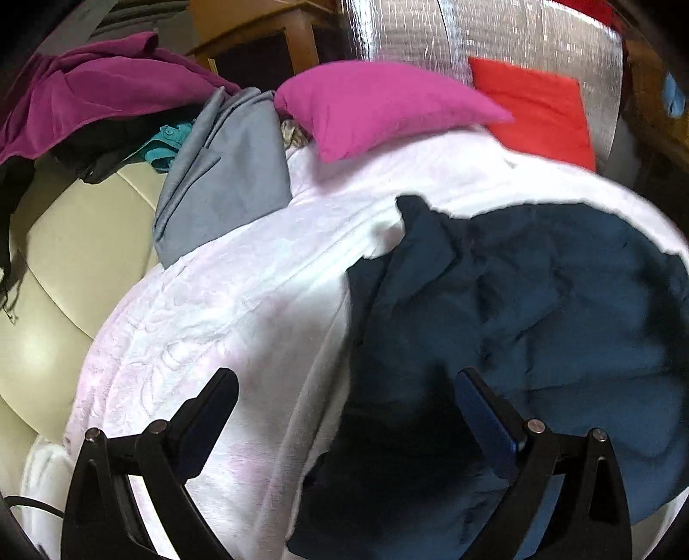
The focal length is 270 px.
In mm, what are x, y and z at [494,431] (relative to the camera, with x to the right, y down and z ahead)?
(49, 45, 68)

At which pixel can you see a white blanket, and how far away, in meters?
(215,310), 0.278 meters

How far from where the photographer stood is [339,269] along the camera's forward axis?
0.269 meters

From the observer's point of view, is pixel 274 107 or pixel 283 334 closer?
pixel 283 334

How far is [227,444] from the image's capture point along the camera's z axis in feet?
0.566

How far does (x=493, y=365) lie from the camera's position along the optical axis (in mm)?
129

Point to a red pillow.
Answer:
(538,107)

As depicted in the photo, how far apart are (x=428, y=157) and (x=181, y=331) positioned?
1.515 ft

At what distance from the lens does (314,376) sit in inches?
7.16

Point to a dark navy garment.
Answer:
(538, 323)

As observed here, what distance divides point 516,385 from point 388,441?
0.263ft

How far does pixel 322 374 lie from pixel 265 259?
19.0 cm

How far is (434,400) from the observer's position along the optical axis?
0.120 m

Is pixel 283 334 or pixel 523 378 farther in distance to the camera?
pixel 283 334

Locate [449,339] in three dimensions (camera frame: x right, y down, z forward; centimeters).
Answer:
(5.8, 2.4, 13.6)

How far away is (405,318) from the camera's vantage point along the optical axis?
0.481 ft

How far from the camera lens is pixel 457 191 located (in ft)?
1.207

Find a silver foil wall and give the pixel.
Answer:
(430,34)

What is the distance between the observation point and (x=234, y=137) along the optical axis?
409mm

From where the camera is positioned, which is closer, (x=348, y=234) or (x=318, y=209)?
(x=348, y=234)

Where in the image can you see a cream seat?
[64,241]

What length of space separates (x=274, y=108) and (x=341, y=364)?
1.680 ft

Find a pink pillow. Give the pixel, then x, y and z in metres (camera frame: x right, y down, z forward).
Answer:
[379,103], at (0.053, -0.284, 0.314)
